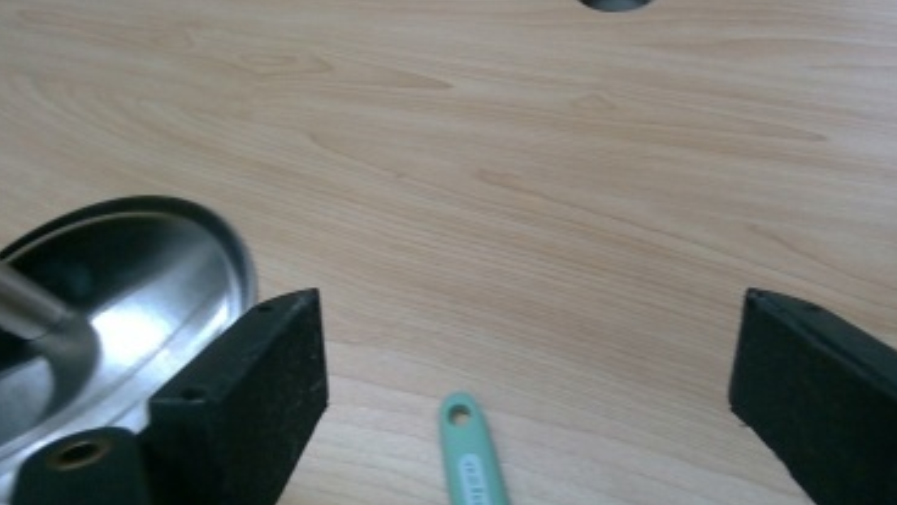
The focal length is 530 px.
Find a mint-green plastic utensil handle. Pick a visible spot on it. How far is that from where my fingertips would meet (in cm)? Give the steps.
Where the fingertips would meet: pixel (526, 313), depth ≈ 11.2 cm
Mint-green plastic utensil handle: pixel (478, 491), depth ≈ 16.2 cm
Forward = object depth − fingertip depth = 16.2 − 11.2 = 5.0 cm
Right of the fingertips ≈ -1.0 cm
Down from the fingertips ≈ 5.7 cm
Straight-line distance = √(forward² + right² + down²) = √(5.0² + (-1.0)² + 5.7²) = 7.6 cm
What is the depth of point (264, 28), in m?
0.321
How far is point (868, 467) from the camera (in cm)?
6.9
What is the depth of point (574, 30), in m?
0.286
